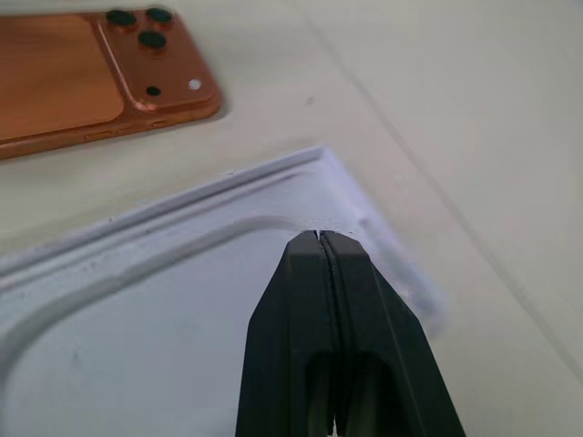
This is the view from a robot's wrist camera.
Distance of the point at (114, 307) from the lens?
approx. 14.4 cm
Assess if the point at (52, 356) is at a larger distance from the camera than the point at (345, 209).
no
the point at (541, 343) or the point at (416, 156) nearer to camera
the point at (541, 343)
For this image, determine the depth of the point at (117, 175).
approx. 17.9 cm
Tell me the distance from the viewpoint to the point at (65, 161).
approx. 17.6 cm
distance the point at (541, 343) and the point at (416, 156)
approx. 13.2 cm
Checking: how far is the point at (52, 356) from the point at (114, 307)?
approx. 2.6 cm
